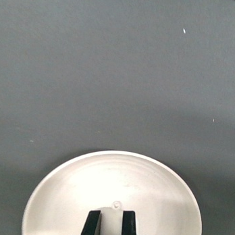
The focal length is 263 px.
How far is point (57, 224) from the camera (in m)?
0.305
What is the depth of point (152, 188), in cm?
30.2
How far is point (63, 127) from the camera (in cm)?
28.9
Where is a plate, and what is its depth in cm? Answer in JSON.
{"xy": [113, 183], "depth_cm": 30.0}
